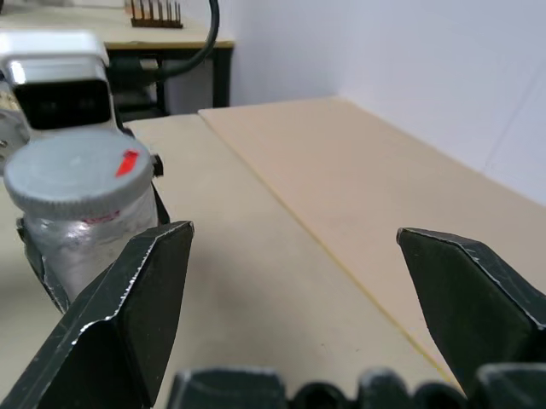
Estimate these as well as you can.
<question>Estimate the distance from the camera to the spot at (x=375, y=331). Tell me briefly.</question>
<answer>Maybe 12.4 in.</answer>
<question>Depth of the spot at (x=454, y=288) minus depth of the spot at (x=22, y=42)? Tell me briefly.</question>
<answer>Close to -2.9 in.</answer>
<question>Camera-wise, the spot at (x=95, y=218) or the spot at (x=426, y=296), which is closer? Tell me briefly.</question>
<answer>The spot at (x=426, y=296) is in front.</answer>
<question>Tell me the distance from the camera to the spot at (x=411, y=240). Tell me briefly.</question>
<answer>Roughly 3.7 in.</answer>
